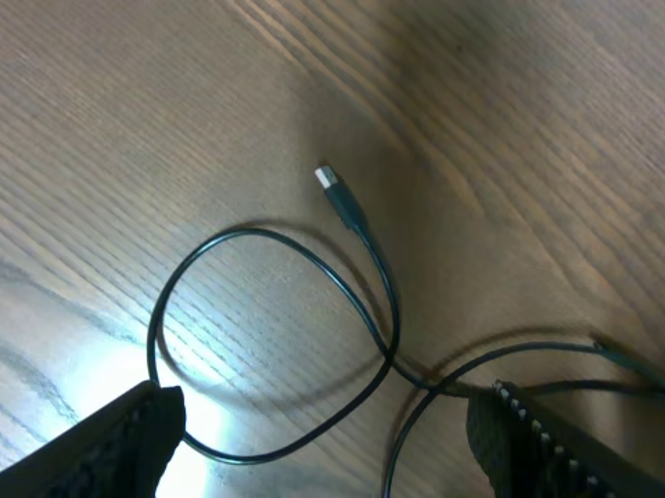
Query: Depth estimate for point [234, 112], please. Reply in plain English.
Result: Approximately 26.4 cm.
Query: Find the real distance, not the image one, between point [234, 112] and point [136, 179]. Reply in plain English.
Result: The distance is about 6.9 cm.
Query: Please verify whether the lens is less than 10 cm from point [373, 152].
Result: nope
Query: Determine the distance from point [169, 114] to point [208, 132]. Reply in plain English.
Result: Around 2.4 cm.
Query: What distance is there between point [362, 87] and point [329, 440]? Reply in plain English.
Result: I get 21.8 cm.
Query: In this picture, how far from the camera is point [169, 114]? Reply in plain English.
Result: 25.9 cm.
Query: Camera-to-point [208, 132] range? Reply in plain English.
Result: About 26.3 cm from the camera.
